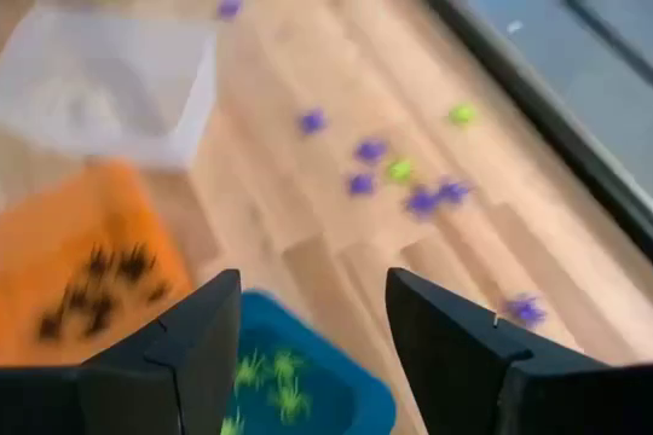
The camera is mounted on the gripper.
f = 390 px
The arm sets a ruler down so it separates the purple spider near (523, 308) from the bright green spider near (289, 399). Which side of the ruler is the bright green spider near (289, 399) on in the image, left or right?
Left

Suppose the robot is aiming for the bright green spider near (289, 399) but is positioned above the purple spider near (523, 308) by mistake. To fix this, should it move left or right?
Left

